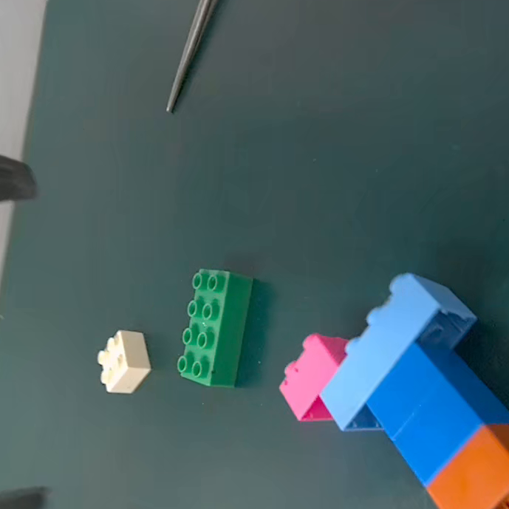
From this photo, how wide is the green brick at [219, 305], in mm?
35 mm

